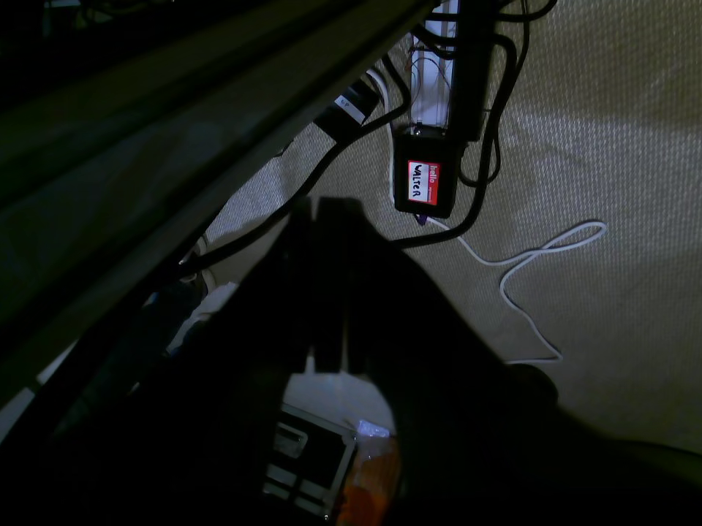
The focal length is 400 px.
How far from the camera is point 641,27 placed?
51.1 centimetres

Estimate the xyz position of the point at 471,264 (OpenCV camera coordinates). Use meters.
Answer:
(0.251, 0.003, 0.851)

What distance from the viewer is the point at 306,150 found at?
31.80 inches

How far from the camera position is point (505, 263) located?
0.816 metres

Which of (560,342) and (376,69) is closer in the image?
(376,69)

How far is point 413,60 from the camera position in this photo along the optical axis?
58.5 centimetres

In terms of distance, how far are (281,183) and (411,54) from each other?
407 mm

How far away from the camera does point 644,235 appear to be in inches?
26.88

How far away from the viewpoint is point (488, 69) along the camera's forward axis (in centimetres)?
58.4

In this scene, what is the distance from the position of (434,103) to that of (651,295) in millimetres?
541

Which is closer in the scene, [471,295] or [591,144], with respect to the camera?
[591,144]

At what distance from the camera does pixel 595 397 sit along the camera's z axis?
0.982 m

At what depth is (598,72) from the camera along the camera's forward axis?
21.95 inches

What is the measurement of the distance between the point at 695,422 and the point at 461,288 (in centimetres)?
61.1

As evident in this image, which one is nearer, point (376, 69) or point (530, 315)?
point (376, 69)

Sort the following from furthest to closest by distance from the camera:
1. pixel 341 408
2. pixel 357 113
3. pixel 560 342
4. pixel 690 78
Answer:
pixel 341 408, pixel 560 342, pixel 357 113, pixel 690 78

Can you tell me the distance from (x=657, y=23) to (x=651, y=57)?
1.55 inches

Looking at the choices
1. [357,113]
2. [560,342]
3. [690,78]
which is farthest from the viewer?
[560,342]

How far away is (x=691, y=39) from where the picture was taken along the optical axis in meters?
0.502

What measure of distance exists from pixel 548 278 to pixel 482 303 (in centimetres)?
15.5

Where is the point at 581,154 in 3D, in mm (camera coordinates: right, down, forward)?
(357, -168, 633)

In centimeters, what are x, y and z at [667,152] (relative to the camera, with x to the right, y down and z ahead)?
(45.5, -15.9, 58.9)

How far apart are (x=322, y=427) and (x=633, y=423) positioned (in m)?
1.118
